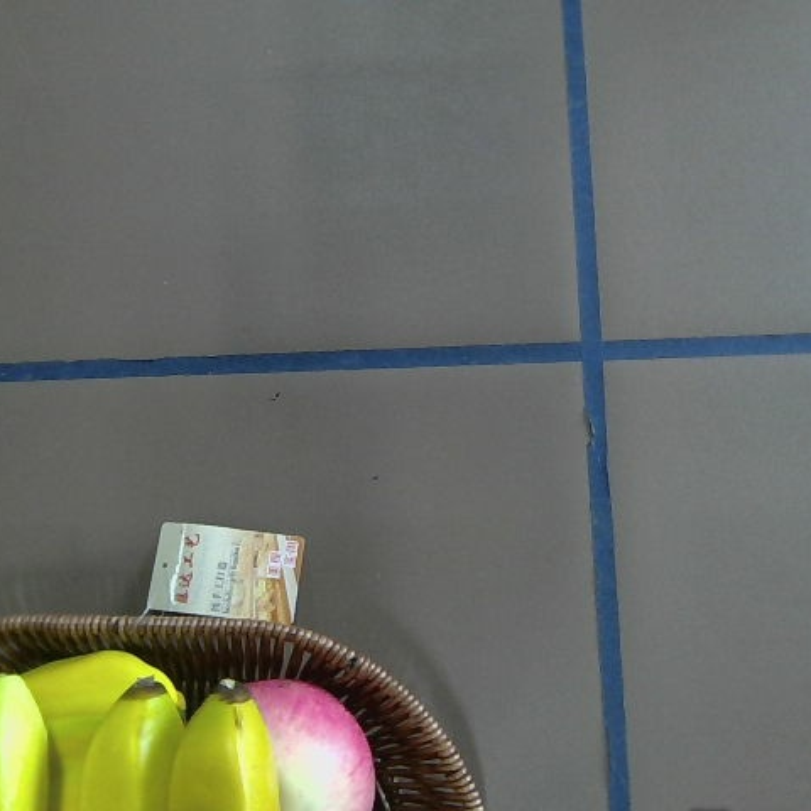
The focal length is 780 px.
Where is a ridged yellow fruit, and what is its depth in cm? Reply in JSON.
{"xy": [225, 767], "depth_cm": 26.7}
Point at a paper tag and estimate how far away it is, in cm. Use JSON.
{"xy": [210, 570], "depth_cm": 37.6}
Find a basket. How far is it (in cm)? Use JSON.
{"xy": [200, 651], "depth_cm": 35.1}
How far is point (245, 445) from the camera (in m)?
0.39
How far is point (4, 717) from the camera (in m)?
0.29
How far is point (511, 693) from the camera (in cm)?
37.2
